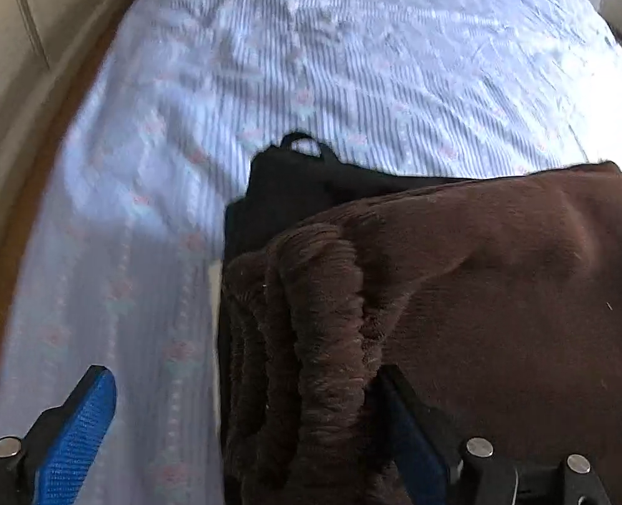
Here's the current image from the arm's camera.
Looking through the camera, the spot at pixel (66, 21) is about 105.7 centimeters away.
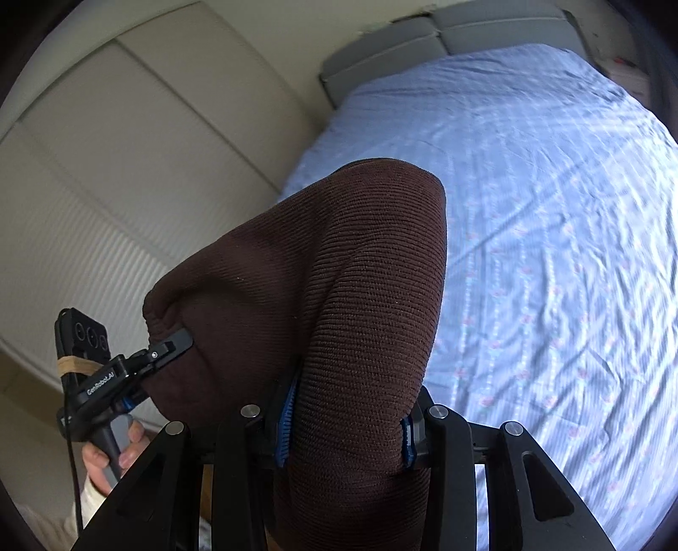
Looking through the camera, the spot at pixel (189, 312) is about 20.2 centimeters away.
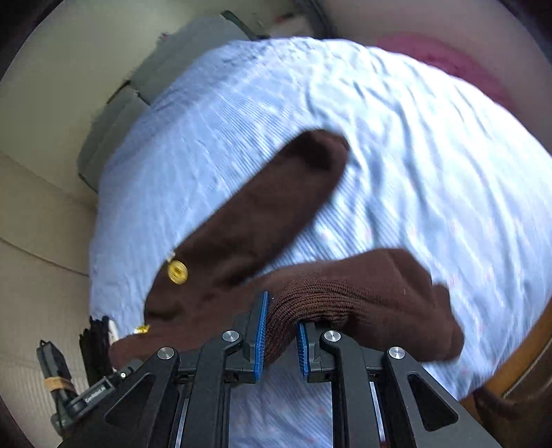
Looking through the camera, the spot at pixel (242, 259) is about 33.3 centimeters away.
